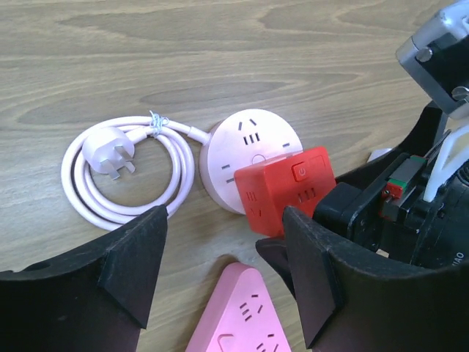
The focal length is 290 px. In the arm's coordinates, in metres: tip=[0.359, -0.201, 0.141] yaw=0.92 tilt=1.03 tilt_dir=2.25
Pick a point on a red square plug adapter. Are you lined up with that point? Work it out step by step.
Red square plug adapter: pixel (298, 179)
Spot straight below the gripper: (181, 210)
Offset right in the picture ~ 0.071 m
Offset up in the picture ~ 0.023 m
Picture right, in the arm's axes = (cos(yaw), sin(yaw)) = (cos(0.92), sin(0.92)) = (0.606, 0.796)
Picture up, in the arm's axes = (-sin(yaw), cos(yaw)) = (-0.796, 0.606)
Move = offset right * picture right + offset up * picture up = 0.071 * (0.606, 0.796) + 0.023 * (-0.796, 0.606) = (0.025, 0.070) m
New position = tip + move = (0.359, -0.201) + (0.025, 0.070) = (0.384, -0.131) m
Distance to move = sqrt(0.025**2 + 0.070**2) = 0.074 m
Lined up (within 0.02 m)? 0.074 >= 0.02, so no
